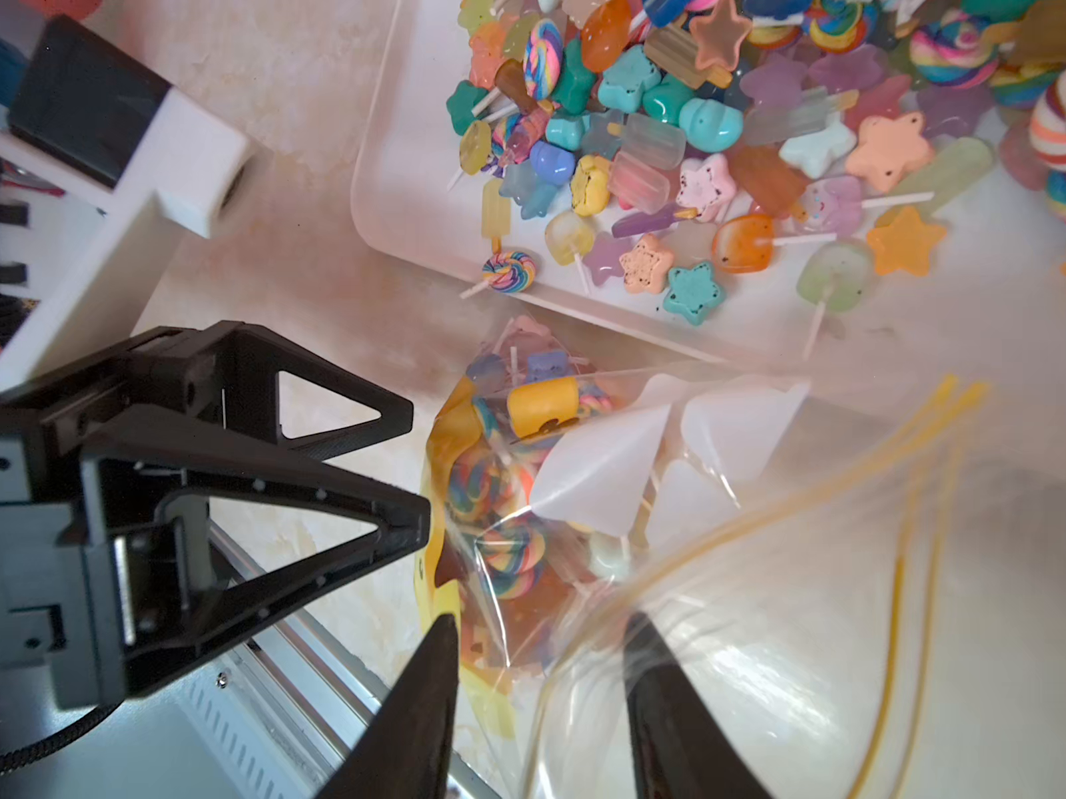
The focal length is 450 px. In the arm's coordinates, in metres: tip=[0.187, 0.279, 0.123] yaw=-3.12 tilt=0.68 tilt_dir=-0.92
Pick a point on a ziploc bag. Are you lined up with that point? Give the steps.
Ziploc bag: at (912, 630)
Going straight down, the gripper lands at: (649, 529)
Error right in the picture ~ 0.090 m
Error up in the picture ~ -0.024 m
Picture right, in the arm's axes = (cos(yaw), sin(yaw)) = (cos(-3.12), sin(-3.12)) = (-1.000, -0.022)
Picture up, in the arm's axes = (-sin(yaw), cos(yaw)) = (0.022, -1.000)
Move = error right * picture right + error up * picture up = 0.090 * (-1.000, -0.022) + (-0.024) * (0.022, -1.000) = (-0.091, 0.022) m
Target = tip + move = (0.187, 0.279) + (-0.091, 0.022) = (0.096, 0.301) m
Length of the move = sqrt((-0.091)**2 + 0.022**2) = 0.094 m
Lined up (within 0.02 m)? 0.094 >= 0.02, so no
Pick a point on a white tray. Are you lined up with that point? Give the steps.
White tray: at (996, 320)
Going straight down, the gripper lands at: (649, 529)
Error right in the picture ~ 0.114 m
Error up in the picture ~ 0.076 m
Picture right, in the arm's axes = (cos(yaw), sin(yaw)) = (cos(-3.12), sin(-3.12)) = (-1.000, -0.022)
Picture up, in the arm's axes = (-sin(yaw), cos(yaw)) = (0.022, -1.000)
Move = error right * picture right + error up * picture up = 0.114 * (-1.000, -0.022) + 0.076 * (0.022, -1.000) = (-0.112, -0.079) m
Target = tip + move = (0.187, 0.279) + (-0.112, -0.079) = (0.075, 0.200) m
Length of the move = sqrt((-0.112)**2 + (-0.079)**2) = 0.137 m
Lined up (within 0.02 m)? 0.137 >= 0.02, so no
